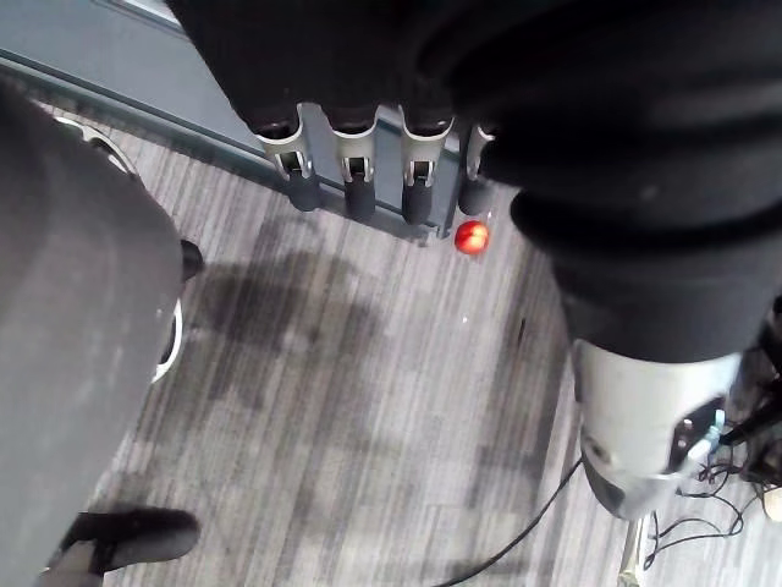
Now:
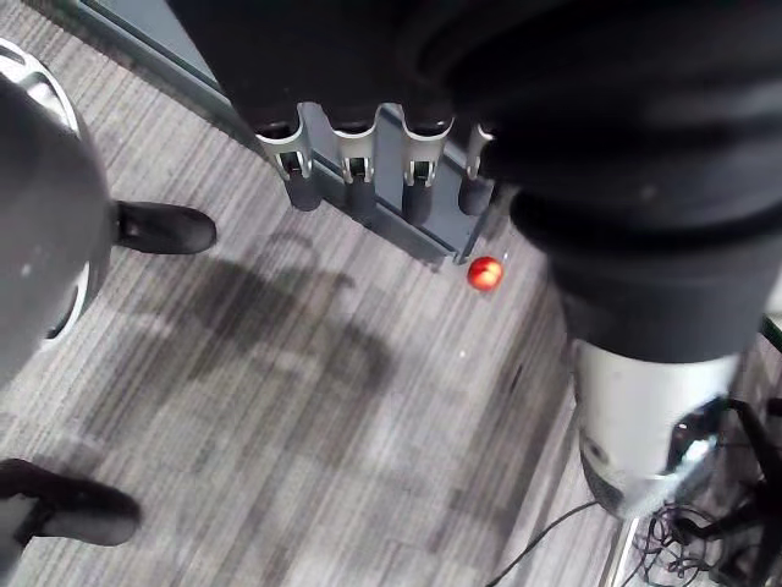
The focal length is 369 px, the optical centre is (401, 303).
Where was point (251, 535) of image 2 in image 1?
[300, 527]
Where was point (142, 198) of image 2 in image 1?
hidden
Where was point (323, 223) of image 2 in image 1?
[301, 223]
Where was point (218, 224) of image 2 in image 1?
[200, 246]
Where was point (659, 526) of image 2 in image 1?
hidden
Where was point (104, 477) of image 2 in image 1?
[153, 502]
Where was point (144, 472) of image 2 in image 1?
[189, 492]
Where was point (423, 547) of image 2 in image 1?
[462, 505]
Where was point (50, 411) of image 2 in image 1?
hidden
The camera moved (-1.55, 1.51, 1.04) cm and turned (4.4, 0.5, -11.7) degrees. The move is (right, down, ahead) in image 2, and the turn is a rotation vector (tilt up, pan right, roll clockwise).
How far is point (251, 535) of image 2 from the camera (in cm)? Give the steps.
Same point in image 1: (300, 527)
Lens distortion: small
With the camera's turn undone = (300, 527) rotated by (-4.4, -0.5, 11.7) degrees = (243, 541)
Shift in x = 243 - 251 = -8 px, too small to triangulate
Depth ≈ 58.6 cm
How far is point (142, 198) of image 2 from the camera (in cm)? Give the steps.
Same point in image 1: hidden, so can't triangulate
Depth ≈ 52.3 cm
